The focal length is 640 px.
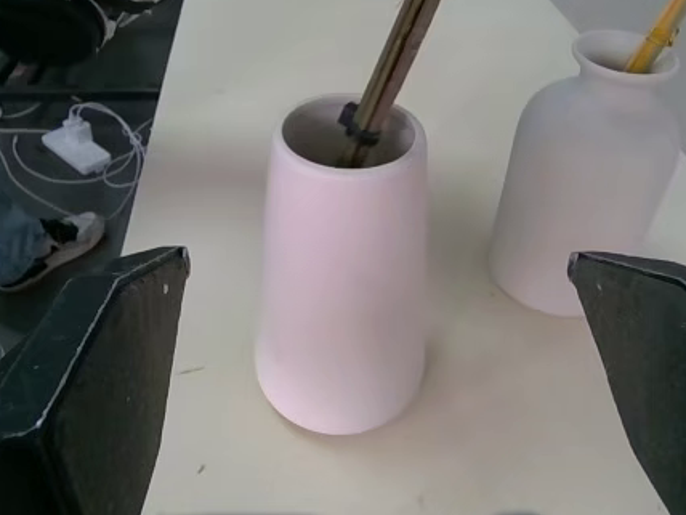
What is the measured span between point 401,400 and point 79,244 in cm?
132.2

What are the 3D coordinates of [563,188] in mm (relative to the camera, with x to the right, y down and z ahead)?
(102, -32, 295)

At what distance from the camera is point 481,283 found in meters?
0.362

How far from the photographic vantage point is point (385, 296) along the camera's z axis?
0.245 metres

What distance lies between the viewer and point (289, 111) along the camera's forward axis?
0.234 meters

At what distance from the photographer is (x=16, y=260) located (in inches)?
51.52

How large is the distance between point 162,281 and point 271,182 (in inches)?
5.66

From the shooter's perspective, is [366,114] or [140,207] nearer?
[366,114]

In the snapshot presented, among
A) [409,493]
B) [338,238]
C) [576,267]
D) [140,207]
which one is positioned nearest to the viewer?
[576,267]

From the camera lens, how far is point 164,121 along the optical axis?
0.476 meters

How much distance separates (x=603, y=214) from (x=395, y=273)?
0.401ft

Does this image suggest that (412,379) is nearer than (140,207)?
Yes

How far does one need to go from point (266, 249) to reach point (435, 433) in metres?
0.117

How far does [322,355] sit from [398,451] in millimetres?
64

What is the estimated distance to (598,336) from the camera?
10.0 centimetres

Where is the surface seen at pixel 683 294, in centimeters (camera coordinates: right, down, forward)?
(4.0, 0.4, 7.7)

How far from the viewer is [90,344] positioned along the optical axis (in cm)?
6.6

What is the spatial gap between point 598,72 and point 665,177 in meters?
0.068

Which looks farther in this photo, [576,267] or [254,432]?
[254,432]

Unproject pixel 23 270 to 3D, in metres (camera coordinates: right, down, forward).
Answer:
(-0.678, 0.027, 1.327)

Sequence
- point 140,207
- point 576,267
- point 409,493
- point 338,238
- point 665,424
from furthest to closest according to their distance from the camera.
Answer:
point 140,207 > point 409,493 > point 338,238 > point 576,267 > point 665,424

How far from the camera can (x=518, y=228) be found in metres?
0.324

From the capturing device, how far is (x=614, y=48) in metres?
0.295
